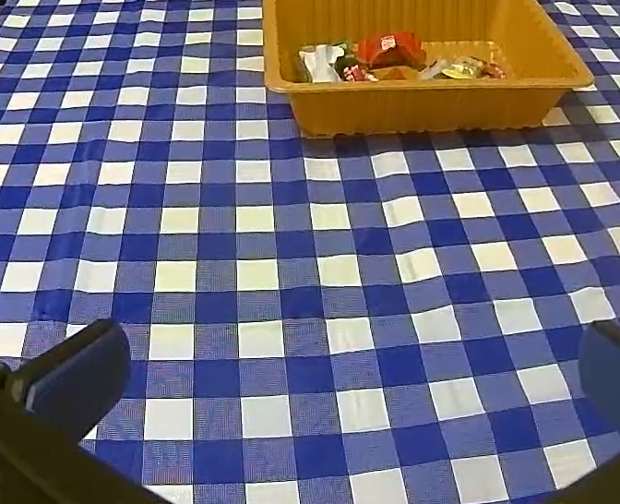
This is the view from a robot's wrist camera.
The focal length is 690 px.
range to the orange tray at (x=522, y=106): 0.555 m
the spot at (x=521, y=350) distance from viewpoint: 0.416 m
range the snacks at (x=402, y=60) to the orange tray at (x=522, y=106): 0.145 m
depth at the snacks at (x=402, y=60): 0.648 m
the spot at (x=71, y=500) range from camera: 0.068 m
